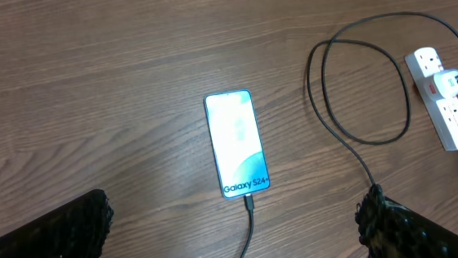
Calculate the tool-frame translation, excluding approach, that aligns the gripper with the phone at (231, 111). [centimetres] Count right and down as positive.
(-1.3, 11.2)

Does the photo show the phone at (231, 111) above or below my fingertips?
above

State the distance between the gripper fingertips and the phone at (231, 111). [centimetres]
32.2

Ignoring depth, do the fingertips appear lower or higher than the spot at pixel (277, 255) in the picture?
higher

